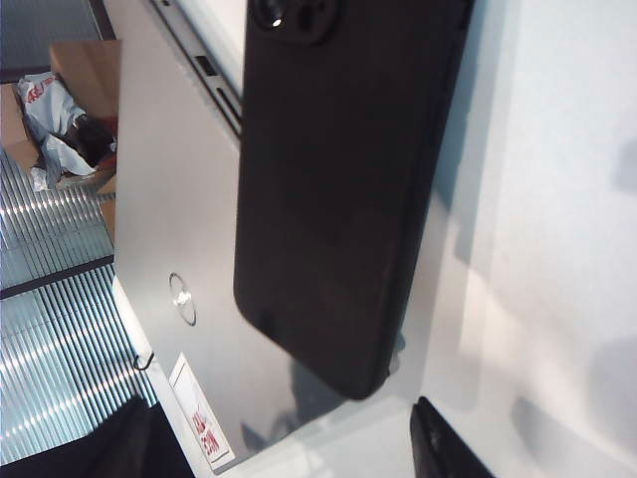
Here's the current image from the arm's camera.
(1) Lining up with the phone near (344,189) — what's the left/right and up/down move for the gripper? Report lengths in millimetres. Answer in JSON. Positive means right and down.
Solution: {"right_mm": 14, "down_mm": -18}
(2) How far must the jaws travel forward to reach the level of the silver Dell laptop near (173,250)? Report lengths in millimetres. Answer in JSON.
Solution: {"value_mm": 191}
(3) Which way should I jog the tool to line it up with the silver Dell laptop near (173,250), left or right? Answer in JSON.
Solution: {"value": "left"}
